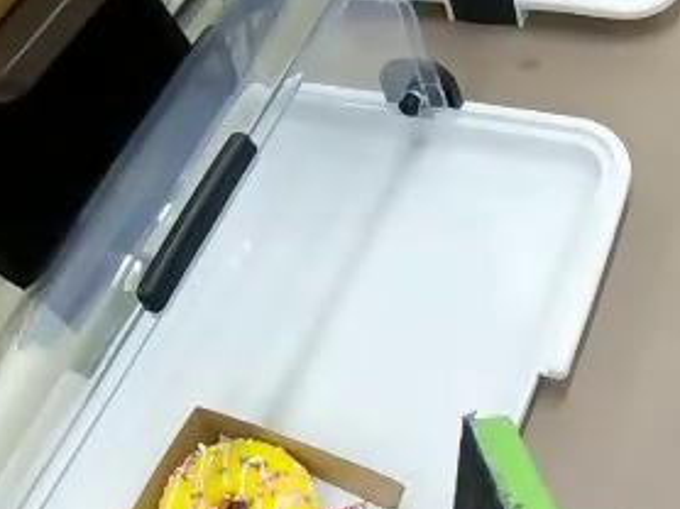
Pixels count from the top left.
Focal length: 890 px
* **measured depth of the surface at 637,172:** 23 inches.
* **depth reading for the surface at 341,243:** 24 inches.
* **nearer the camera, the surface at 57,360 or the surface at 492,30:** The surface at 57,360.
